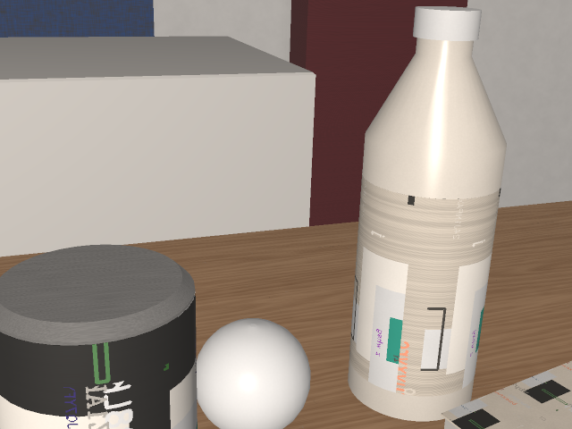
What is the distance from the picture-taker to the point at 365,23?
2.752 meters

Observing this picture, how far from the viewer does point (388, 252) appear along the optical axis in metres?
0.340

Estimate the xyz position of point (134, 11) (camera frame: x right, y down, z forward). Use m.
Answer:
(-0.554, -0.743, 2.591)

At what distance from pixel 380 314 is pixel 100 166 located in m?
0.871

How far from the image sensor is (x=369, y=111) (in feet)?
9.464

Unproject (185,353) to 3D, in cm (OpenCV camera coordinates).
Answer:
(-3.2, 4.4, 22.5)

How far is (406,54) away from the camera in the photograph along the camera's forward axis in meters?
2.854

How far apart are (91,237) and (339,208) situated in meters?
1.896

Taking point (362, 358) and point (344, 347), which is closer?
point (362, 358)

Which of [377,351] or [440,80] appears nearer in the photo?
[440,80]

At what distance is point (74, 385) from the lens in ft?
0.667

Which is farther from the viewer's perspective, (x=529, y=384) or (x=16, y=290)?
(x=529, y=384)

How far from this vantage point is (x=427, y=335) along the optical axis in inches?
13.61

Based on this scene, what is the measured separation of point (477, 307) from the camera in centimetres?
35.2

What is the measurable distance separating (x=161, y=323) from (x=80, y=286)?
3.2 cm

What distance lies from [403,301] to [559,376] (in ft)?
0.364

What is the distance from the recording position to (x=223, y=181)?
122.1 centimetres
